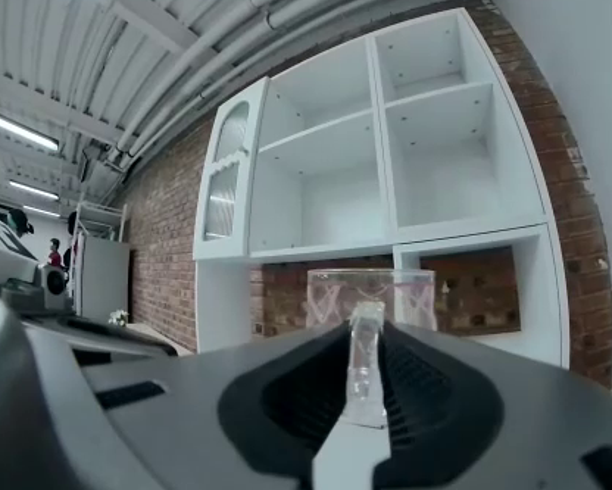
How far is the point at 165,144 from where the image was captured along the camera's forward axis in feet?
7.724

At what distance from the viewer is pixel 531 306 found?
318 millimetres

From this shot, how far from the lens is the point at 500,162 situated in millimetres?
384

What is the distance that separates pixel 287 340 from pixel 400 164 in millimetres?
544

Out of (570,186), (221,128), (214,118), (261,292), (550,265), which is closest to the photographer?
(550,265)

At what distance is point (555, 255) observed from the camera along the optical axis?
22.4 centimetres

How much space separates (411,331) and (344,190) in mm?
717

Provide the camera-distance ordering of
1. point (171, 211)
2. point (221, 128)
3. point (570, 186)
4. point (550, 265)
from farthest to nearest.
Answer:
point (171, 211)
point (221, 128)
point (570, 186)
point (550, 265)

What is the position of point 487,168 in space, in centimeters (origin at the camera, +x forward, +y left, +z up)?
(47.4, -51.5, 21.3)

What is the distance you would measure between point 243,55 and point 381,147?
151.4cm

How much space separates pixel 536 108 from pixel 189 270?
6.587 feet

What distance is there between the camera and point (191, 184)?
165.2 centimetres

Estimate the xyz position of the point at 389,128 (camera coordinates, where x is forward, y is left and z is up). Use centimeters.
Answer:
(45.0, -18.6, 27.3)

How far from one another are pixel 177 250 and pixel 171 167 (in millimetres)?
939

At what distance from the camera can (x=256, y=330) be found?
107.1 centimetres

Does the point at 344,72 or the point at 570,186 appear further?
the point at 344,72

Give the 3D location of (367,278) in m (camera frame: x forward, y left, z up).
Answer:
(0.124, -0.034, -0.020)

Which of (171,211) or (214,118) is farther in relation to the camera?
(171,211)

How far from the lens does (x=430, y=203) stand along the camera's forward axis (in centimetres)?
57.7

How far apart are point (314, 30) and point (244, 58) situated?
541 millimetres

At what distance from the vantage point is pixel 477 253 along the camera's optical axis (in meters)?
0.540

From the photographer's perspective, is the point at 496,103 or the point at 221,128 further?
the point at 221,128

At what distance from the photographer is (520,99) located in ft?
1.461
